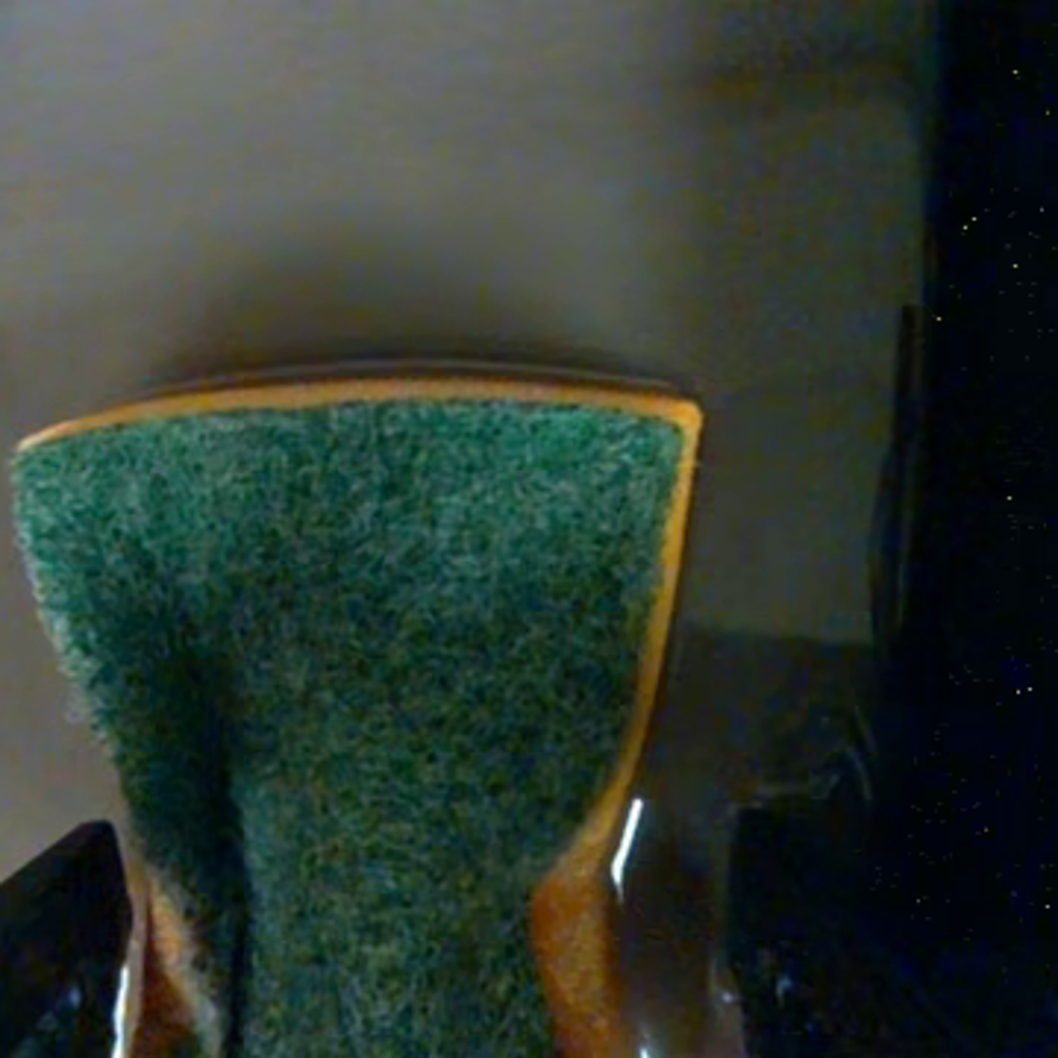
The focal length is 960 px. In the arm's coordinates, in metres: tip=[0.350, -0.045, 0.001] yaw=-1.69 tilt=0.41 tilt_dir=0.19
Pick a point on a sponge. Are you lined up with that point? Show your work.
Sponge: pixel (357, 559)
Spot straight below the gripper: (425, 868)
Offset right in the picture ≈ -0.006 m
Offset up in the picture ≈ 0.032 m
Picture right, in the arm's axes = (cos(yaw), sin(yaw)) = (cos(-1.69), sin(-1.69)) = (-0.119, -0.993)
Picture up, in the arm's axes = (-sin(yaw), cos(yaw)) = (0.993, -0.119)
Move = offset right × picture right + offset up × picture up = -0.006 × (-0.119, -0.993) + 0.032 × (0.993, -0.119) = (0.032, 0.002) m
Goal = tip + move = (0.350, -0.045) + (0.032, 0.002) = (0.382, -0.043) m
Length of the move = √(0.032² + 0.002²) = 0.032 m
Lined up (within 0.02 m)? 0.032 ≥ 0.02, so no
